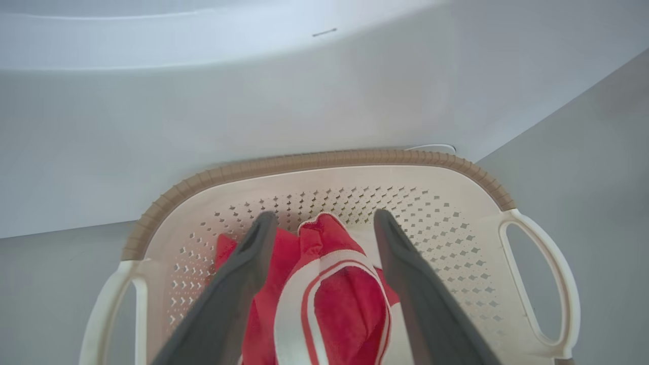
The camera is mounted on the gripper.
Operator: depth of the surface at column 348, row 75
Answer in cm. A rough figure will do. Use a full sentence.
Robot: The range from the camera to the surface at column 348, row 75 is 14 cm.
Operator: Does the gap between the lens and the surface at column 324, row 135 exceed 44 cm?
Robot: No.
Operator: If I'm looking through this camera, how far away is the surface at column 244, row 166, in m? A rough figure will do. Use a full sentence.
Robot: The surface at column 244, row 166 has a depth from the camera of 0.19 m.
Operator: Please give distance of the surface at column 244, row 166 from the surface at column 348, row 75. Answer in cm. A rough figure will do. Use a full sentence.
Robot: Measured in 3D, the distance from the surface at column 244, row 166 to the surface at column 348, row 75 is 10 cm.
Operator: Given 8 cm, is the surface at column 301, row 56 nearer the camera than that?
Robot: No.
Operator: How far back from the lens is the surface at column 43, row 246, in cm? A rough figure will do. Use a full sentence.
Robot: Looking through the camera, the surface at column 43, row 246 is about 29 cm away.
